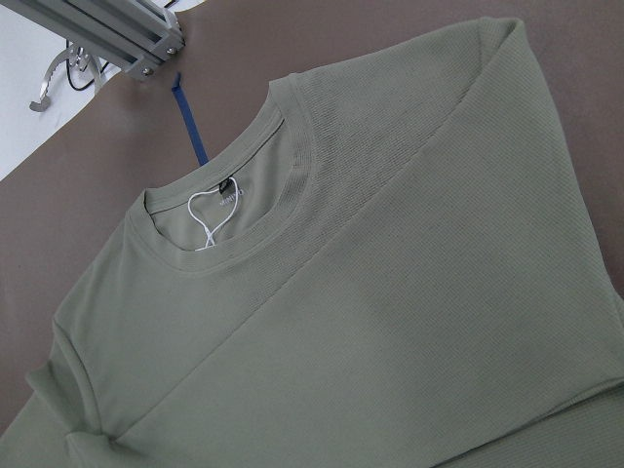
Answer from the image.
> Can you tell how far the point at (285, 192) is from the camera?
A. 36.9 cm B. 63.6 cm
A. 36.9 cm
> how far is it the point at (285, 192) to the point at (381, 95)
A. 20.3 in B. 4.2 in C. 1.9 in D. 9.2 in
B. 4.2 in
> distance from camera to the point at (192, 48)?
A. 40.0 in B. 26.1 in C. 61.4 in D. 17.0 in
D. 17.0 in
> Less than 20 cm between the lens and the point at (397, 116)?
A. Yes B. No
B. No
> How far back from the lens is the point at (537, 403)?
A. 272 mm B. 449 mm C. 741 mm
A. 272 mm
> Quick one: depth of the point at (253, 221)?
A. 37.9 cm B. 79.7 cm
A. 37.9 cm
